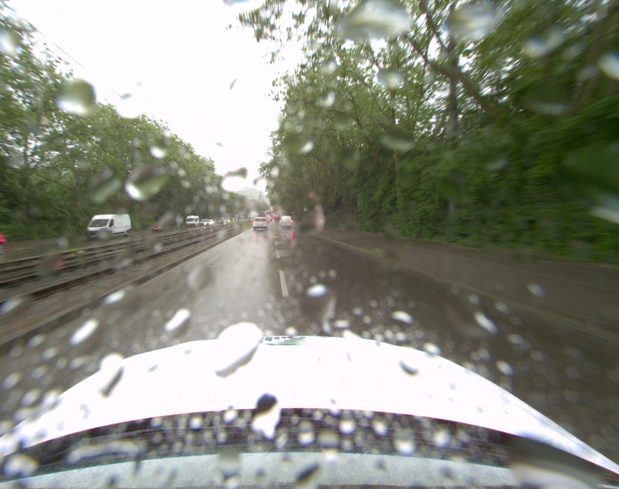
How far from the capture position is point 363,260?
37.9ft

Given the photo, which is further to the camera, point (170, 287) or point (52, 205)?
point (52, 205)

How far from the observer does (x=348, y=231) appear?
94.8 ft

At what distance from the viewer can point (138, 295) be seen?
6.25 m

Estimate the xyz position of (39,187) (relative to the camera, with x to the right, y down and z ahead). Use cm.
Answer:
(-2583, -527, 2706)

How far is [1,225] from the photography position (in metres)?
22.2

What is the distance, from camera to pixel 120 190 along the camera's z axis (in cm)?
4129

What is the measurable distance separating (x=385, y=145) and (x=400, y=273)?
16.7 metres

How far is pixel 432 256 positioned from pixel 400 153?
1275cm

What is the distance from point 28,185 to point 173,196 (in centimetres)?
4966

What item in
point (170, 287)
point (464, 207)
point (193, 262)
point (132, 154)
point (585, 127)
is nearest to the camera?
point (170, 287)

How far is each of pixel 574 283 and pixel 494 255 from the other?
4065 millimetres

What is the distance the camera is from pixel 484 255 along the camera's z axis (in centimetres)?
1081

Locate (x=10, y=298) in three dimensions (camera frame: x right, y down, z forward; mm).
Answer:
(-5916, 1069, 5705)

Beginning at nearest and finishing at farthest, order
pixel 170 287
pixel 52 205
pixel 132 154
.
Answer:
1. pixel 170 287
2. pixel 52 205
3. pixel 132 154

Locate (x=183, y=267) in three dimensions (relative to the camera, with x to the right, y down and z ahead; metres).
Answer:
(-3.97, 0.71, 9.57)

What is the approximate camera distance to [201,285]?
7.19 metres

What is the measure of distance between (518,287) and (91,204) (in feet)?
147

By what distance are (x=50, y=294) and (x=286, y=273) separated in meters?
5.34

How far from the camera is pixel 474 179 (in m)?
12.2

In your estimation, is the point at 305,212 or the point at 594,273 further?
the point at 305,212

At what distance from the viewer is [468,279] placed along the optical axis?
7266 mm

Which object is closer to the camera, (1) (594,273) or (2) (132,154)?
(1) (594,273)
